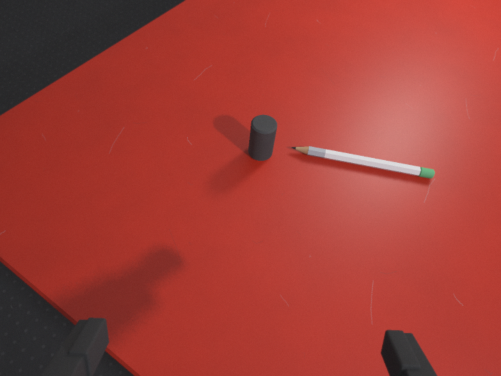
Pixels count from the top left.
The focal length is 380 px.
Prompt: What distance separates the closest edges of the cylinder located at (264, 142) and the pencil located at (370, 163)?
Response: ~1.7 centimetres

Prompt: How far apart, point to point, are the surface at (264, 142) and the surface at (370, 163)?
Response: ~9.7 centimetres

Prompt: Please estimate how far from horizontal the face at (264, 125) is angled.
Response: ~0°

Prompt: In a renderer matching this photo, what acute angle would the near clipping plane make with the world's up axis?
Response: ~55°

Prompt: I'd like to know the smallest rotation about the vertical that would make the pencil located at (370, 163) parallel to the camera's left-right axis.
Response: ~11°

